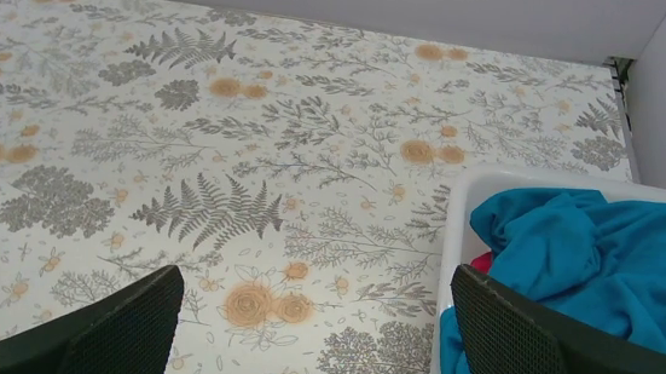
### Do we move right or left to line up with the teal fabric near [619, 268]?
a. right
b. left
a

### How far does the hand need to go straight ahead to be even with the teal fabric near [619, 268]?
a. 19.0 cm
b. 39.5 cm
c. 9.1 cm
c

